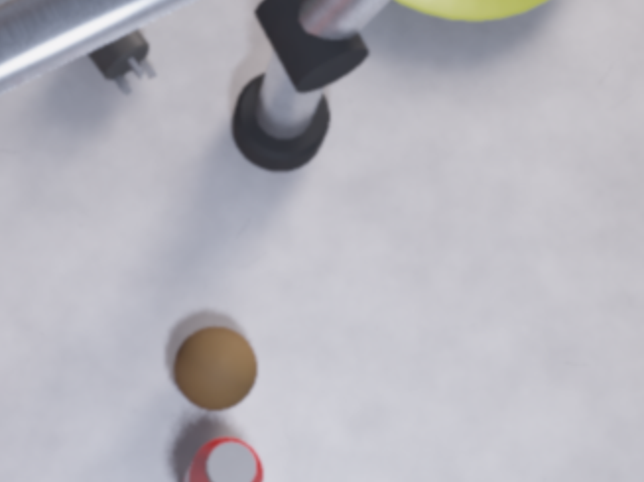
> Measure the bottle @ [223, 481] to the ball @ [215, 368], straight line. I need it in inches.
3.6
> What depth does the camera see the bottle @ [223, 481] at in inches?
40.1
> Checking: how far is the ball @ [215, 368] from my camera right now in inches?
42.8
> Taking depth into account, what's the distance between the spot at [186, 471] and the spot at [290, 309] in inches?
5.3
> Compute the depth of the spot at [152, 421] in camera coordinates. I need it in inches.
44.4
